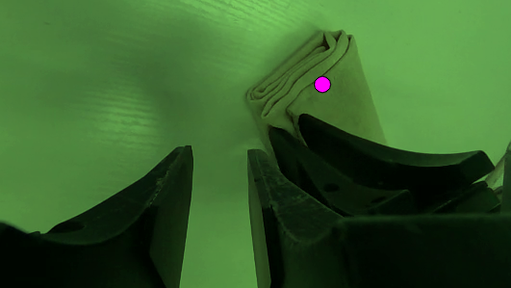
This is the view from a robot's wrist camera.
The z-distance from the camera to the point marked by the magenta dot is 25.5 cm.
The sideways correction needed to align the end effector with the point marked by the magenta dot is 6.7 cm to the right.
